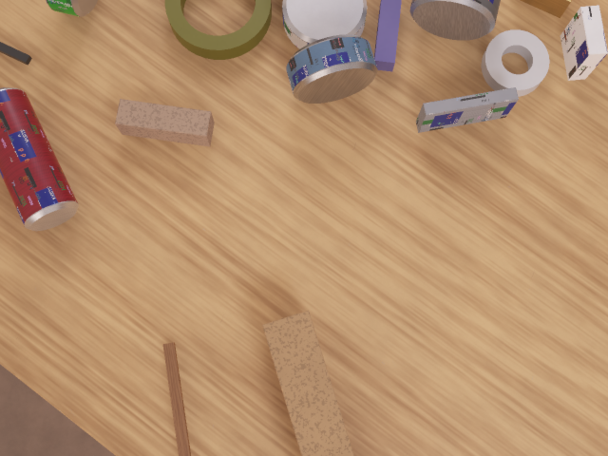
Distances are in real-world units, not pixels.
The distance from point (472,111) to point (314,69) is 16 cm.
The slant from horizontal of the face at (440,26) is 90 deg.
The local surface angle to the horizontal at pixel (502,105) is 89 deg.
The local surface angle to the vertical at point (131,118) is 90 deg.
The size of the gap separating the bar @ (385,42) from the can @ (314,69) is 1 cm.
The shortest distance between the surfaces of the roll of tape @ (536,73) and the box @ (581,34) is 2 cm.
